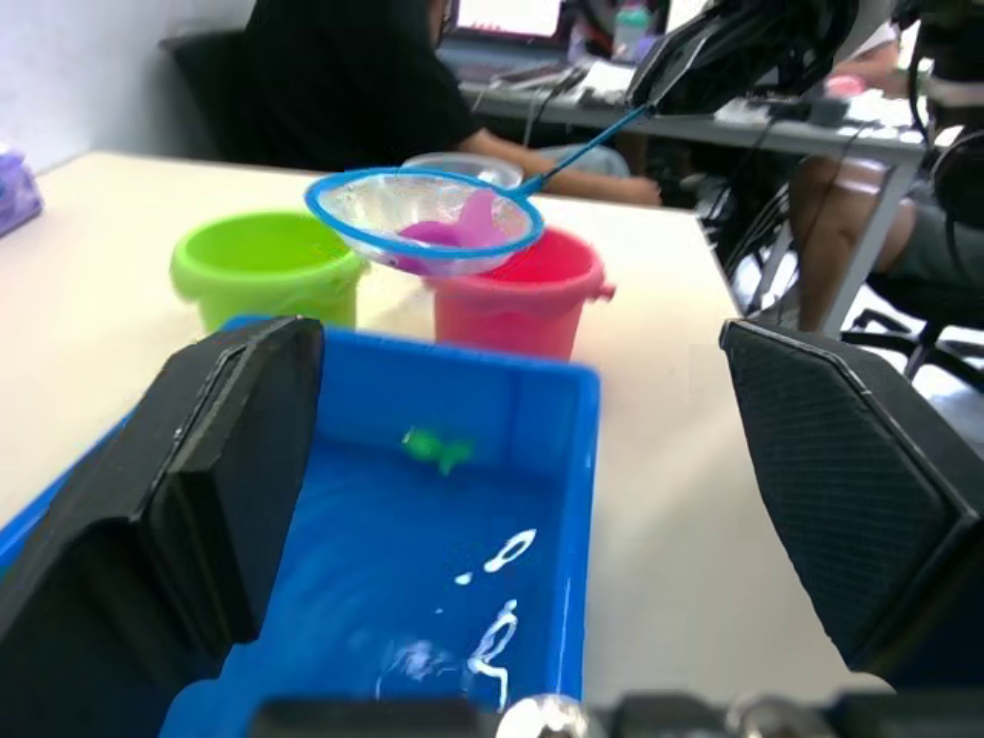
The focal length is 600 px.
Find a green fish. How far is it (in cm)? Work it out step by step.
Position in the image: (422, 445)
Edge pixels: (403, 443), (465, 462)
Span in pixels = √((465 - 403)² + (462 - 443)²) = 65 px
Physical span ≈ 3.5 cm
Distance from the camera = focal length · physical span / span in pixels = 600 · 3.5 / 65 = 32.3 cm
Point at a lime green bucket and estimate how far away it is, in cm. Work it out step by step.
Position in the image: (302, 277)
Edge pixels: (171, 274), (364, 267)
Span in pixels = √((364 - 171)² + (274 - 267)²) = 193 px
Physical span ≈ 10.7 cm
Distance from the camera = focal length · physical span / span in pixels = 600 · 10.7 / 193 = 33.3 cm
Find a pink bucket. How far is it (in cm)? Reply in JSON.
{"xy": [517, 308], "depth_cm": 33.1}
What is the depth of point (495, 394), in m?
0.29
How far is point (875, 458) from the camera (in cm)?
6.3
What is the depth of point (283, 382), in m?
0.08
